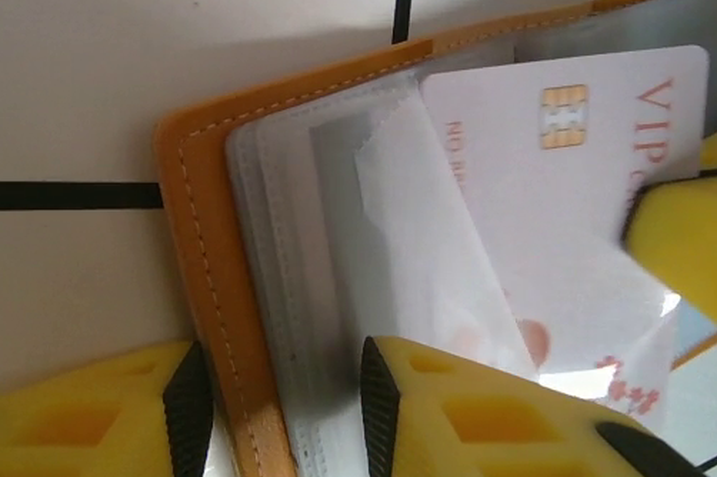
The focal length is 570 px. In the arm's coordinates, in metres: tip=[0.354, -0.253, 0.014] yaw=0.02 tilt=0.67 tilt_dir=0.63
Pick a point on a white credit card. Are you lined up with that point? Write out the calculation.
White credit card: pixel (563, 182)
Spot straight below the gripper: (282, 361)
Gap right in the image ~ 0.053 m
Gap up in the image ~ 0.027 m
Image right, in the arm's axes = (cos(yaw), sin(yaw)) = (cos(0.02), sin(0.02)) = (1.000, 0.020)
Image up, in the arm's axes = (-sin(yaw), cos(yaw)) = (-0.020, 1.000)
Move = gap right * image right + gap up * image up = 0.053 * (1.000, 0.020) + 0.027 * (-0.020, 1.000) = (0.052, 0.028) m
New position = tip + move = (0.354, -0.253) + (0.052, 0.028) = (0.406, -0.225) m
Length of the move = sqrt(0.052**2 + 0.028**2) = 0.059 m
Lined up (within 0.02 m)? 0.059 >= 0.02, so no
